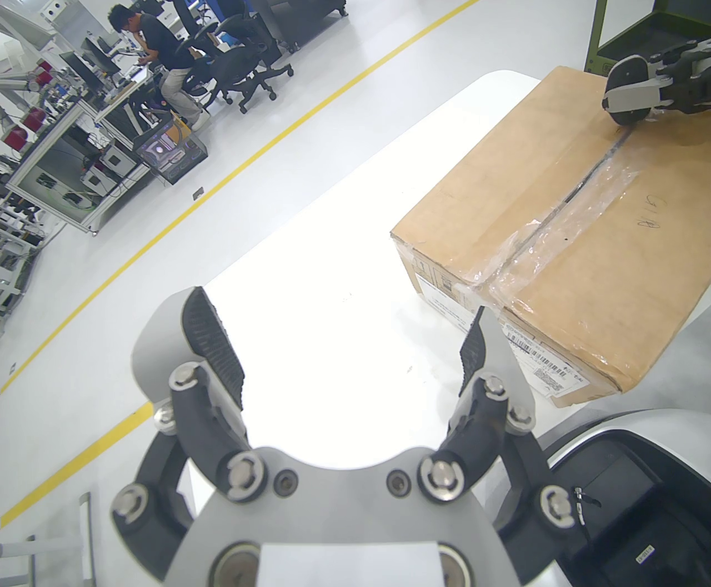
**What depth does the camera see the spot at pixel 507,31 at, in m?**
1.565 meters from the camera.

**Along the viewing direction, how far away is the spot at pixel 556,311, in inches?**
7.9 inches from the camera.

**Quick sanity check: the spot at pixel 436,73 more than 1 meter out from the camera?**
yes

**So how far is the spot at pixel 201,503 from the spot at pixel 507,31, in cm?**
About 269.2 centimeters, straight-line.

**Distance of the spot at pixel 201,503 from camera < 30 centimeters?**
no

